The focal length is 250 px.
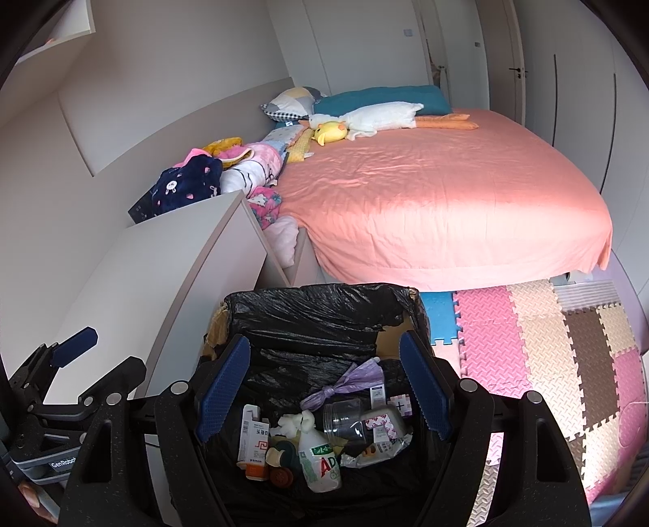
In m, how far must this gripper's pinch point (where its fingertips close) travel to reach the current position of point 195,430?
0.084

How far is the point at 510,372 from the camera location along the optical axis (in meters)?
0.695

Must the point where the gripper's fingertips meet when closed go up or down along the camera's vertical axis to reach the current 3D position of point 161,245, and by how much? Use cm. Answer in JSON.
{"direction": "up", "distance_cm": 9.2}

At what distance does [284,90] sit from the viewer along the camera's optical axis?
1926 millimetres

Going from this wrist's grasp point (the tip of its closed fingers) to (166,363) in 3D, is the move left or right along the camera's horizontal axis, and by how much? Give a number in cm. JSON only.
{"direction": "left", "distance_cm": 21.2}

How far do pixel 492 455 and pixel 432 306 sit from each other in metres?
0.671

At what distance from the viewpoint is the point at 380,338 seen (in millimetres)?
414

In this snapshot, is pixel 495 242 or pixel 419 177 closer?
pixel 495 242

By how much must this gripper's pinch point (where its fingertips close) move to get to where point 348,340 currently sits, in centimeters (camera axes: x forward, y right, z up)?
(29.8, 4.0, -8.3)

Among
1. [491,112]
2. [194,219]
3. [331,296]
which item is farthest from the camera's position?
[491,112]

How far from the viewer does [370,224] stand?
837mm

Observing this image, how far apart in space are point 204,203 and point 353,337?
419mm

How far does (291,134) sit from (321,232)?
89.5 centimetres

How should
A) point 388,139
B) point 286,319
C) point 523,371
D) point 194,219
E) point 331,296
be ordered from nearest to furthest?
point 331,296
point 286,319
point 194,219
point 523,371
point 388,139

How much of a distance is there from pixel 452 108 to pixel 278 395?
2.148 metres

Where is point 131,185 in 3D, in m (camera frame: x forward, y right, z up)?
(0.615, -0.655, 0.296)

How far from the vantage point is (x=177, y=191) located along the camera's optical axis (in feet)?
2.065

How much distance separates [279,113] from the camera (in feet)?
5.060

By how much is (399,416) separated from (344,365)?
156 mm

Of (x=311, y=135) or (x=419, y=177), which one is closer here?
(x=419, y=177)

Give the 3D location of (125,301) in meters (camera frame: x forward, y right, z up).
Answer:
(0.331, -0.348, -0.050)

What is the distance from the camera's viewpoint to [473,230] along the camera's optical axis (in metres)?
0.760

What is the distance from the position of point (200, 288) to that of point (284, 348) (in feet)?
0.627

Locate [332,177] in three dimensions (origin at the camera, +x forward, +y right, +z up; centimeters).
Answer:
(101.6, 3.1, 40.9)

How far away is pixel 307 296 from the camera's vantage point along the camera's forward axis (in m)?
0.368

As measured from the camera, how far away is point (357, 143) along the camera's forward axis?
126.1 cm

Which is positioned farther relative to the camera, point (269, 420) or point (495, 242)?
point (495, 242)
